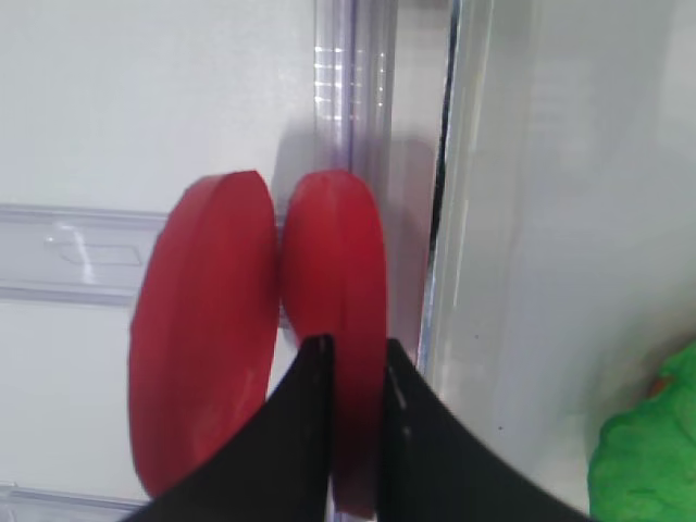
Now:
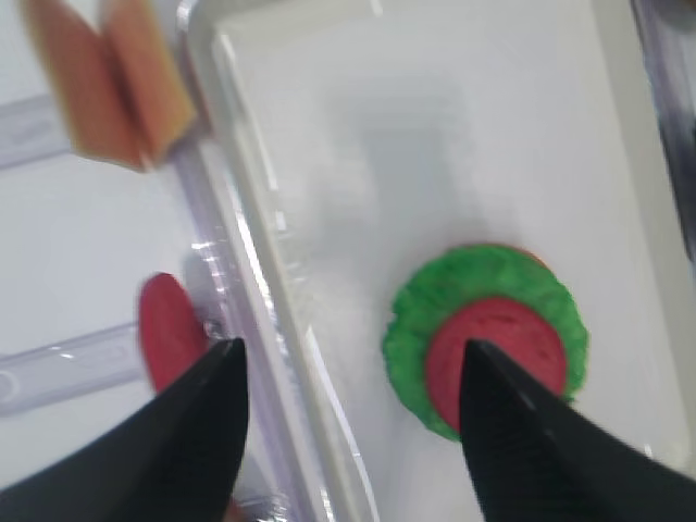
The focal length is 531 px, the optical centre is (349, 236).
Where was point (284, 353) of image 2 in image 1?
hidden
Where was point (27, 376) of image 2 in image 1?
out of view
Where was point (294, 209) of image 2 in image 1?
[531, 91]
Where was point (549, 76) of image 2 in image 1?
out of view
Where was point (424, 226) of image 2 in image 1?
out of view
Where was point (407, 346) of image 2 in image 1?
[654, 439]
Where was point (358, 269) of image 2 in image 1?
[607, 254]
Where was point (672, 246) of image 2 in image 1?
out of view
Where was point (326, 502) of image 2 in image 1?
out of view
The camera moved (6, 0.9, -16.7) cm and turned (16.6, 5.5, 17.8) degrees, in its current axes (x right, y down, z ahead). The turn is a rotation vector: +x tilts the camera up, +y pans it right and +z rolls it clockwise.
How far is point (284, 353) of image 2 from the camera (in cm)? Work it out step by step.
In image 1: hidden, so can't triangulate
Depth: about 32.5 cm
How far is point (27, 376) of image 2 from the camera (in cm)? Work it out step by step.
In image 1: out of view, so can't triangulate
Depth: about 31.8 cm
